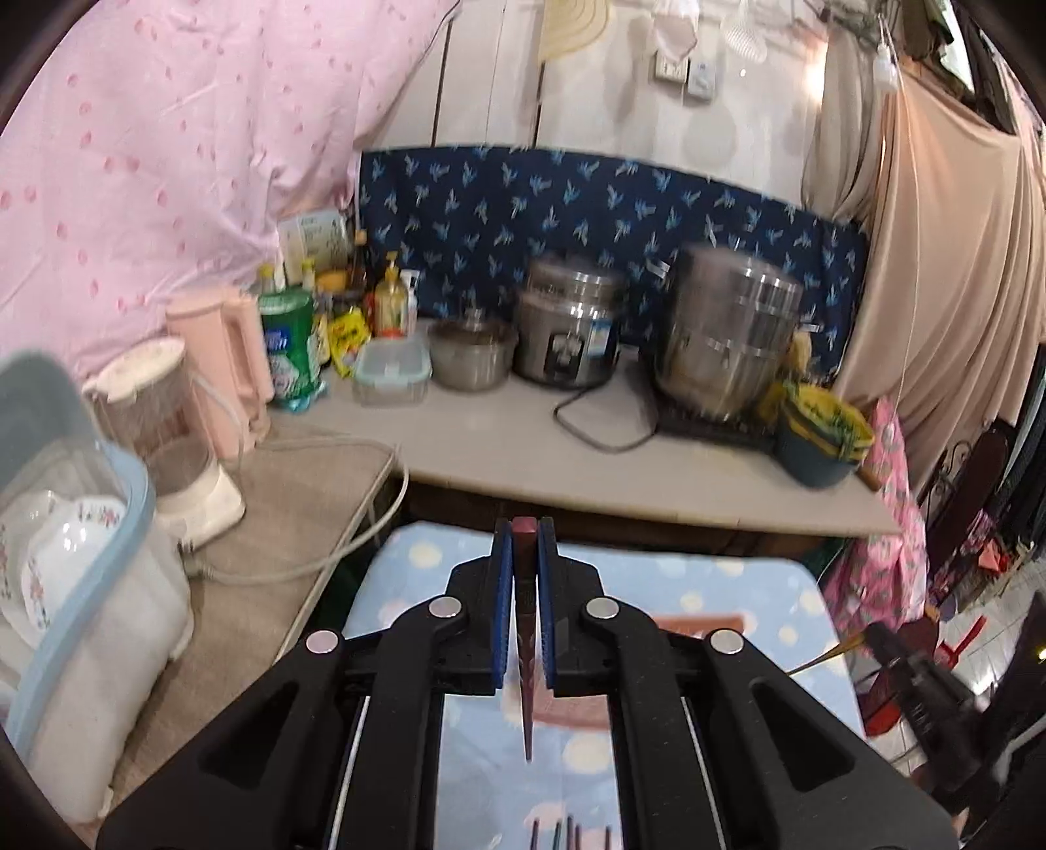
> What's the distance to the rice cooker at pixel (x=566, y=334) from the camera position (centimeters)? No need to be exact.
The rice cooker at pixel (x=566, y=334) sits about 78 cm away.
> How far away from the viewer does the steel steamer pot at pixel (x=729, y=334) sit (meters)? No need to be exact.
The steel steamer pot at pixel (x=729, y=334) sits about 0.65 m away.
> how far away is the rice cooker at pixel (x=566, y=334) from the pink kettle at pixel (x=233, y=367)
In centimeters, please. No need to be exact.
My estimate is 60 cm.
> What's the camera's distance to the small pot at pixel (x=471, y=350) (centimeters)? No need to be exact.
About 77 cm.
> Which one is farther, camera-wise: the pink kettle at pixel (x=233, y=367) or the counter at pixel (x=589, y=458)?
That's the counter.
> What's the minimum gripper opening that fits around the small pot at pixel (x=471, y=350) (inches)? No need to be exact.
About 7 in, judging by the image.
